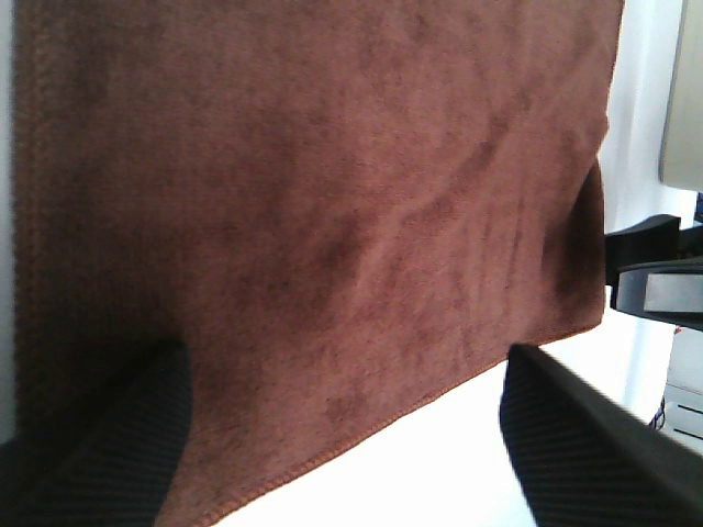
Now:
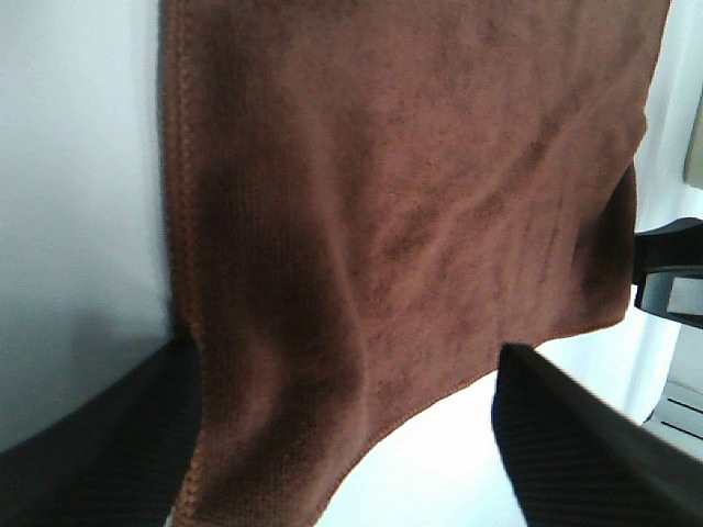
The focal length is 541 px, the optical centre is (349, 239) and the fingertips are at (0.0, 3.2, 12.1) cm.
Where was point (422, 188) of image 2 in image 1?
[357, 190]
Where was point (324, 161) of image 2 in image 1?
[231, 163]
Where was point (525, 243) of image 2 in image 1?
[485, 247]
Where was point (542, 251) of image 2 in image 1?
[505, 256]
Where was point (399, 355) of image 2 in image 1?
[348, 369]
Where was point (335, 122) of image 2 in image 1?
[244, 121]
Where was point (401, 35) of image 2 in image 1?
[315, 30]
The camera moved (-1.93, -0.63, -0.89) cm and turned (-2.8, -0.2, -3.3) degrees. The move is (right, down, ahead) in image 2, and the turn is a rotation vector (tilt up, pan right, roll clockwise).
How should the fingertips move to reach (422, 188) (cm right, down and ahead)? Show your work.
Same point in image 1: (357, 190)
Lens distortion: small
Without the rotation = (357, 190) rotated by (2.8, 0.2, 3.3) degrees = (363, 164)
Disparity in x = 363 − 422 = -59 px
Pixels from centre = 363 − 349 = 14 px
Depth = (focal length × move right − pixels from centre × move ahead) / disparity = (541 × (-1.93) − 14 × (-0.89)) / (-59) = (-1044.13 − (-12.46)) / (-59) = -1031.67 / (-59) = 17.5 cm
Right of the camera = (x − centre x) × depth / focal length = (422 − 349) × 17.5 / 541 = 2.4 cm
Down from the camera = (y − centre y) × depth / focal length = (188 − 239) × 17.5 / 541 = -1.6 cm
From the fingertips = (right, down, depth) − fingertips = (2.4, -1.6, 17.5) − (0.0, 3.2, 12.1) = (2.4, -4.8, 5.4) cm
Between the fingers? no
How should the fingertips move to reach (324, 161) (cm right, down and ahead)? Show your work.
Same point in image 1: (231, 163)
Lens distortion: small
Without the rotation = (231, 163) rotated by (2.8, 0.2, 3.3) degrees = (237, 129)
Disparity in x = 237 − 324 = -87 px
Pixels from centre = 237 − 349 = -112 px
Depth = (focal length × move right − pixels from centre × move ahead) / disparity = (541 × (-1.93) − (-112) × (-0.89)) / (-87) = (-1044.13 − 99.68) / (-87) = -1143.81 / (-87) = 13.1 cm
Right of the camera = (x − centre x) × depth / focal length = (324 − 349) × 13.1 / 541 = -0.6 cm
Down from the camera = (y − centre y) × depth / focal length = (161 − 239) × 13.1 / 541 = -1.9 cm
From the fingertips = (right, down, depth) − fingertips = (-0.6, -1.9, 13.1) − (0.0, 3.2, 12.1) = (-0.6, -5.1, 1.0) cm
Between the fingers? no
